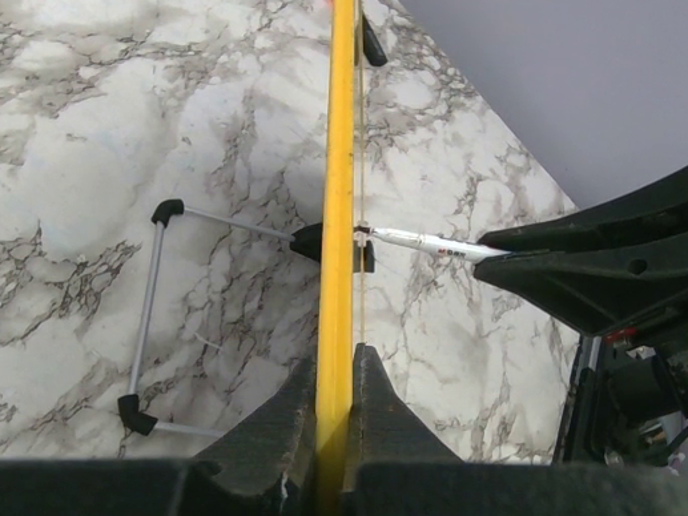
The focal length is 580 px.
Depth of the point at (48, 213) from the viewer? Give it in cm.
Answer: 34.5 cm
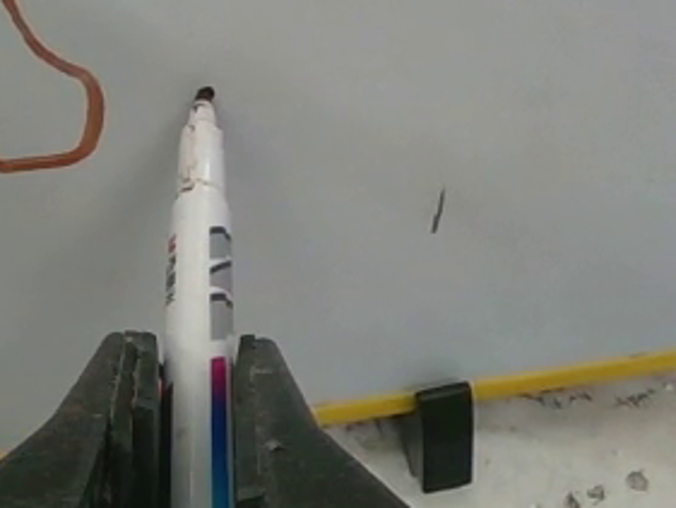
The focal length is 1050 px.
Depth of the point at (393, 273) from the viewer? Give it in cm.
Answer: 23.0 cm
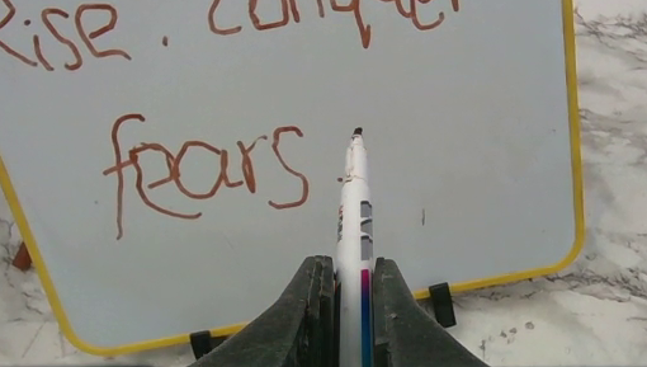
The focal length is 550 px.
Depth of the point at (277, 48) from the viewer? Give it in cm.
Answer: 31.7 cm
